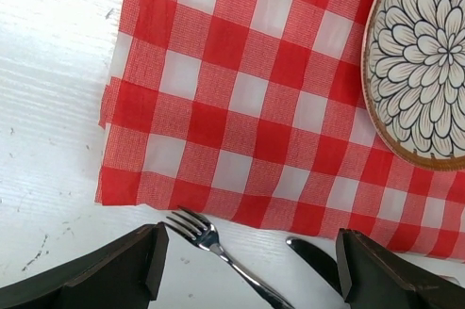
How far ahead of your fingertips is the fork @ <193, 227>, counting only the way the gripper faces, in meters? The forward distance from the fingertips along the gripper's axis to the fork @ <193, 227> is 0.107 meters.
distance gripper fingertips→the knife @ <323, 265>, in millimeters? The Euclidean distance from the gripper fingertips to the knife @ <323, 265> is 254 millimeters.
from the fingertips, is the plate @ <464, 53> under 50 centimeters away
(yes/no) yes
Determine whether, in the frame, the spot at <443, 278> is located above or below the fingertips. The spot at <443, 278> appears below the fingertips in the frame.
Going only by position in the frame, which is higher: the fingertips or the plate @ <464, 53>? The plate @ <464, 53> is higher in the frame.
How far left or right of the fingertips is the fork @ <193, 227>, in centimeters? I need to move sideways to line up with the fork @ <193, 227>, and the move is 5.8 centimeters left.
